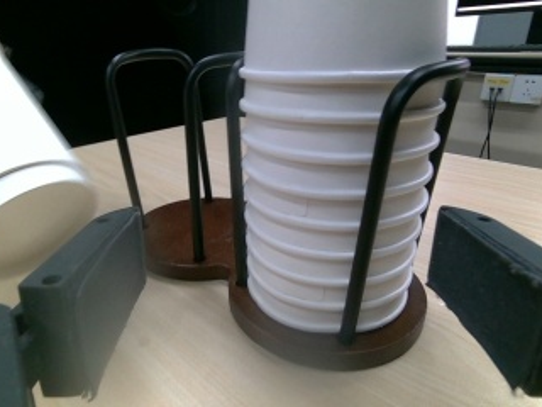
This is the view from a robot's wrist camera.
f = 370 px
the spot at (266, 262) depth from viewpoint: 16.9 cm.
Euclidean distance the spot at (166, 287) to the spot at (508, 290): 18.5 cm.
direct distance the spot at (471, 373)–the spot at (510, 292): 11.4 cm.
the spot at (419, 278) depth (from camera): 21.1 cm.
